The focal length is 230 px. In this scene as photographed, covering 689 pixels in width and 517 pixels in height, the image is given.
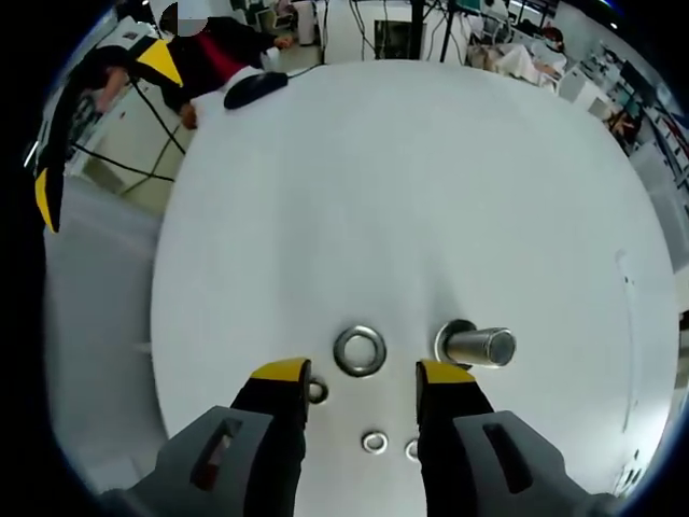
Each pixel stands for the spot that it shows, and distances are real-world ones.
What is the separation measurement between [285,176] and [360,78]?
22.6 centimetres

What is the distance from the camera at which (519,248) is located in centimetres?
16.3

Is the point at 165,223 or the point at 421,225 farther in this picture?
the point at 165,223

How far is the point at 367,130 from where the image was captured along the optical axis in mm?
216

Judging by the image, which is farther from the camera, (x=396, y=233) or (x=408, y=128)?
(x=408, y=128)

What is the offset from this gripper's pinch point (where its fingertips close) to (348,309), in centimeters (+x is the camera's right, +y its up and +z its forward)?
(-0.7, 3.0, 3.1)

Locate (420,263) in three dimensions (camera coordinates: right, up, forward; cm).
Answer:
(5.1, 0.0, 16.4)

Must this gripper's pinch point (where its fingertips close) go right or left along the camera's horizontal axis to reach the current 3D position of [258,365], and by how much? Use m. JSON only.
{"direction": "left", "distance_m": 0.072}

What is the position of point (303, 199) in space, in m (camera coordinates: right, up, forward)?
(-0.042, 0.055, 0.189)

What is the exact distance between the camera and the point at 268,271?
0.17 m

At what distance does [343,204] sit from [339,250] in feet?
0.14

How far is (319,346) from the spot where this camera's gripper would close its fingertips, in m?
0.04

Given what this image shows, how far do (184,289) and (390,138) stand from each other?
25.1cm

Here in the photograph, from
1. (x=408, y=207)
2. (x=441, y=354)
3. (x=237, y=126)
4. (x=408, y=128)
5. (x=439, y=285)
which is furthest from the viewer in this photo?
(x=237, y=126)

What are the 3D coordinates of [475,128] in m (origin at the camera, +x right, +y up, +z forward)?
(0.153, 0.167, 0.217)

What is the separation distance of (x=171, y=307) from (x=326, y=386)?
0.524 ft

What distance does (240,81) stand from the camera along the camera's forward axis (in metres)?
0.25

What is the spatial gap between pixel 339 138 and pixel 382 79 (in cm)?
16.9

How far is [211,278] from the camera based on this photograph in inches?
6.68

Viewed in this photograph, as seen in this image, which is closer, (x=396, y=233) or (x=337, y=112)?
(x=396, y=233)

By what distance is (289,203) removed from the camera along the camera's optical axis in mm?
189

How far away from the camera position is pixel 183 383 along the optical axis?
0.456 feet

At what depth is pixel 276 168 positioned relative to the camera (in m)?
0.20

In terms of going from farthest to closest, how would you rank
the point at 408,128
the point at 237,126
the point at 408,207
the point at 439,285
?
the point at 237,126
the point at 408,128
the point at 408,207
the point at 439,285

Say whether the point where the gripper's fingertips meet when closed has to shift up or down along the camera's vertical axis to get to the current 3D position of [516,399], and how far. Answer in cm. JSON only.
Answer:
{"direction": "down", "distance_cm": 4.5}

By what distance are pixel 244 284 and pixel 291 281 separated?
0.130 ft

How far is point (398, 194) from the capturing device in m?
0.18
